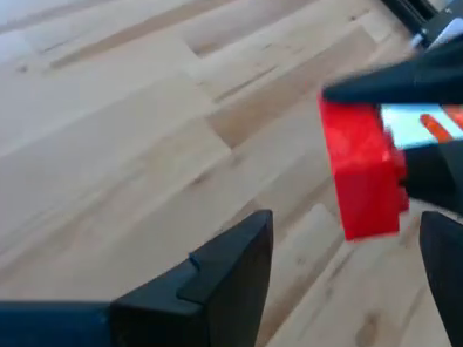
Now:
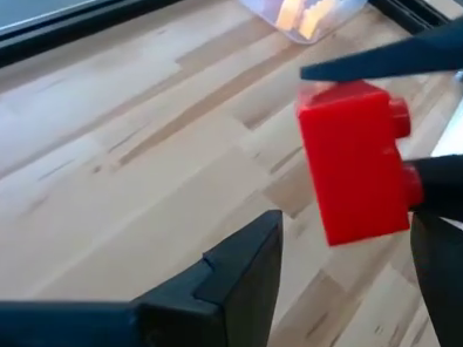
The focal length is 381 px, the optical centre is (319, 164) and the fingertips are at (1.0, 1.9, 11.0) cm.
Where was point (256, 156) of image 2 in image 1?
[202, 83]
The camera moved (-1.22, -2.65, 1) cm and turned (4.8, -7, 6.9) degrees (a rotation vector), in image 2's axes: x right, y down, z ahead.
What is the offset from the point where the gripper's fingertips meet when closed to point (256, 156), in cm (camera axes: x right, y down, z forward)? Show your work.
Same point in image 1: (202, 83)
Lens distortion: small
With the camera's turn undone = (202, 83) rotated by (-4.8, 7, -6.9) degrees = (246, 129)
Shift in y = 129 - 156 = -27 px
Pixels from centre = 129 - 164 = -35 px
Depth = (focal length * move down - pixels from centre * move ahead) / shift = (381 * (-2.65) - (-35) * 1) / (-27) = (-1009.65 - (-35)) / (-27) = -974.65 / (-27) = 36.1 cm
Right of the camera = (x - centre x) * depth / focal length = (256 - 319) * 36.1 / 381 = -6.0 cm
Down from the camera = (y - centre y) * depth / focal length = (156 - 164) * 36.1 / 381 = -0.8 cm
From the fingertips = (right, down, depth) - fingertips = (-6.0, -0.8, 36.1) - (1.0, 1.9, 11.0) = (-7.0, -2.7, 25.1) cm
Would the fingertips close on that exact spot? no
